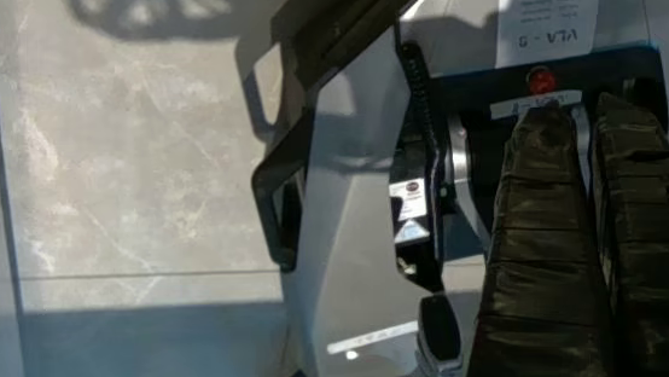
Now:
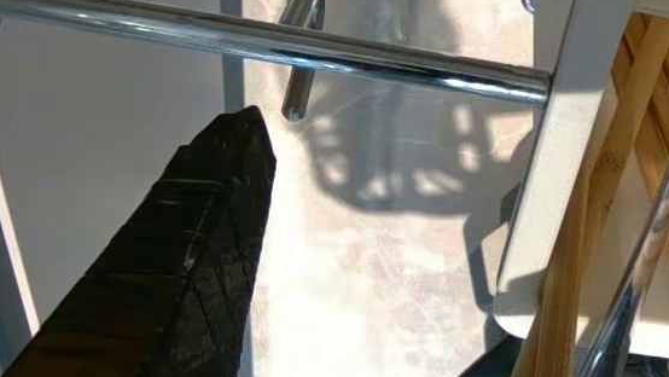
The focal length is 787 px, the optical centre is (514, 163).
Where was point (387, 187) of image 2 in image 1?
[150, 12]
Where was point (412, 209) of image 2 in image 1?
[179, 35]
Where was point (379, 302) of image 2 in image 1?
[152, 142]
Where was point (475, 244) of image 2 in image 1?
[247, 69]
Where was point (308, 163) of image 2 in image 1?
out of view
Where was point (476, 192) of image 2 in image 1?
[244, 14]
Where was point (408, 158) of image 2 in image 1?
out of view
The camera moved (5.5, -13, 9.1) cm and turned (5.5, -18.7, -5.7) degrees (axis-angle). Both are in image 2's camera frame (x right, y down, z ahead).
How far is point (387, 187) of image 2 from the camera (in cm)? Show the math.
Same point in image 1: (150, 12)
Lens distortion: small
Without the rotation = (150, 12) rotated by (-5.5, 18.7, 5.7) degrees = (443, 79)
Disparity in y = 79 - 187 = -108 px
Pixels from centre = 79 - 163 = -84 px
Depth = (focal length * move down - pixels from centre * move ahead) / disparity = (787 * (-13) - (-84) * 9.1) / (-108) = (-10231 - (-764.4)) / (-108) = -9466.6 / (-108) = 87.7 cm
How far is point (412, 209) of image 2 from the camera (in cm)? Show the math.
Same point in image 1: (179, 35)
Lens distortion: small
Without the rotation = (179, 35) rotated by (-5.5, 18.7, 5.7) degrees = (465, 101)
Disparity in y = 101 - 209 = -108 px
Pixels from centre = 101 - 163 = -62 px
Depth = (focal length * move down - pixels from centre * move ahead) / disparity = (787 * (-13) - (-62) * 9.1) / (-108) = (-10231 - (-564.2)) / (-108) = -9666.8 / (-108) = 89.5 cm
